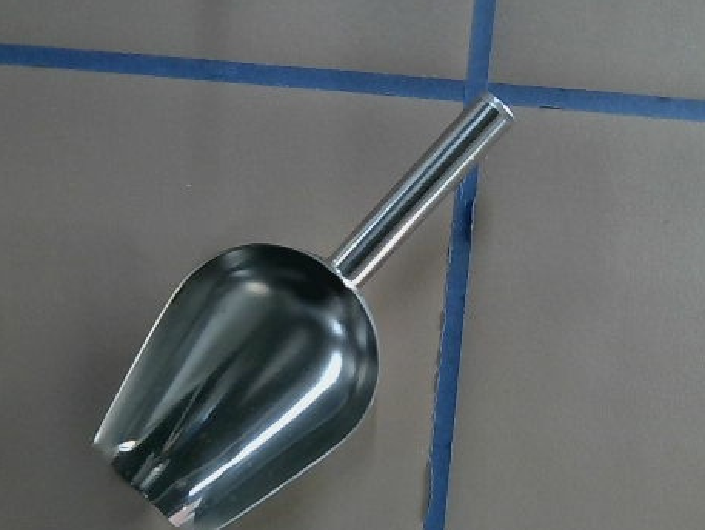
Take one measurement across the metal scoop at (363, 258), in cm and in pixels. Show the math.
True size ≈ 23.5 cm
Endpoints: (136, 487), (510, 112)
Size in pixels = sqrt((510 - 136)^2 + (487 - 112)^2) = 530 px
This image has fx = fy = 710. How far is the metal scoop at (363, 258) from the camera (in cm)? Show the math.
Depth = focal length * true size / size in pixels = 710 * 23.5 / 530 = 31.5 cm
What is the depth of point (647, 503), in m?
0.338
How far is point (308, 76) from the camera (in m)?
0.342
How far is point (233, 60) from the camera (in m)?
0.344
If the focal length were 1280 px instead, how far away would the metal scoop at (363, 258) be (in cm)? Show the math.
Depth = focal length * true size / size in pixels = 1280 * 23.5 / 530 = 56.8 cm
